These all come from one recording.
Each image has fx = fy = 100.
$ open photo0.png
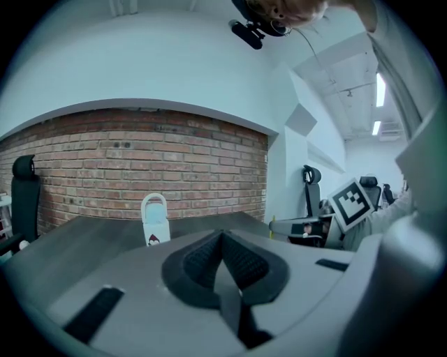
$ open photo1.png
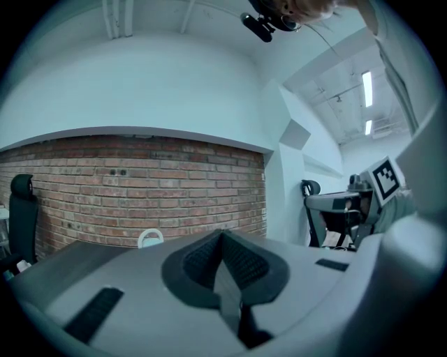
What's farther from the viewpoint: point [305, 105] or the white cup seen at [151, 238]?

Point [305, 105]

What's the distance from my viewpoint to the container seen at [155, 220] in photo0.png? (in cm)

About 27.8 centimeters

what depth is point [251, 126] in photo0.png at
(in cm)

About 72.4 centimeters

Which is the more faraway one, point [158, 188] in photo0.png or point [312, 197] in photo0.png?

Point [312, 197] in photo0.png

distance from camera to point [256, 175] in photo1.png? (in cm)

About 87.7 centimeters

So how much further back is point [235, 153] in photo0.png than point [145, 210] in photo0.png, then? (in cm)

About 50.3 centimeters

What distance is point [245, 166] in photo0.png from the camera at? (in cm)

About 80.7 centimeters

